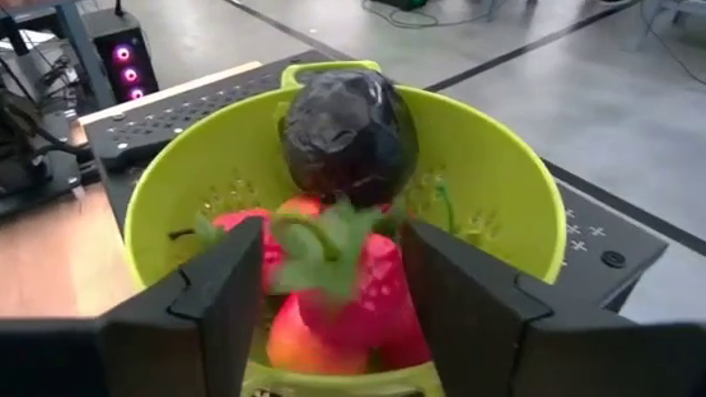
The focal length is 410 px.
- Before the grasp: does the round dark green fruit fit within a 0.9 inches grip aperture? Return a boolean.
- false
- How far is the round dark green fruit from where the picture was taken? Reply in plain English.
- Roughly 6.4 inches from the viewpoint.
